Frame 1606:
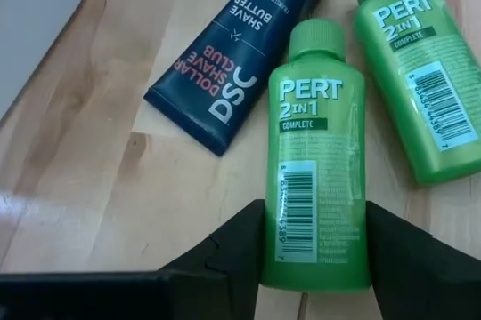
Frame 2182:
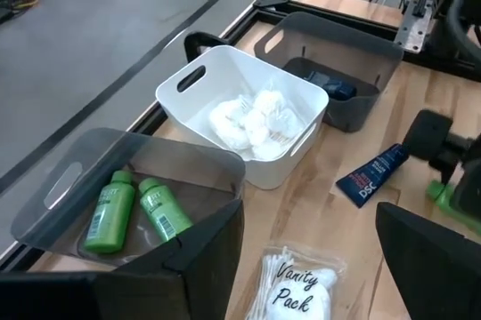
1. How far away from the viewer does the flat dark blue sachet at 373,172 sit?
It's about 380 mm away.
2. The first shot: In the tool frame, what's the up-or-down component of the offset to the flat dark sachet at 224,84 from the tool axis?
It's 45 mm up.
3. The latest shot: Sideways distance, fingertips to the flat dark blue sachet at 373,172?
I'd say 106 mm to the right.
